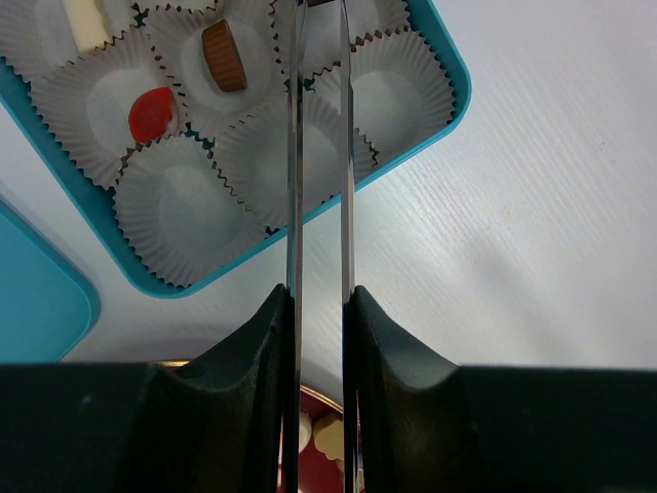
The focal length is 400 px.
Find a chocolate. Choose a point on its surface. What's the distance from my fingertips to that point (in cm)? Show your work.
Where the fingertips would meet: pixel (320, 298), depth ≈ 14.9 cm
Chocolate: pixel (222, 59), depth ≈ 21.1 cm
Ahead = object depth - fingertip depth = 21.1 - 14.9 = 6.2 cm
Right of the fingertips ≈ -5.3 cm
Down from the fingertips ≈ -11.8 cm
Total distance = √(ahead² + right² + down²) = √(6.2² + (-5.3)² + (-11.8)²) = 14.3 cm
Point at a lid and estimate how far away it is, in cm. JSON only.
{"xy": [48, 303], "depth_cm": 23.5}
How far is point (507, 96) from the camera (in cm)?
24.2
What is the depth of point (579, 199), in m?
0.253
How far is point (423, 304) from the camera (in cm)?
25.3
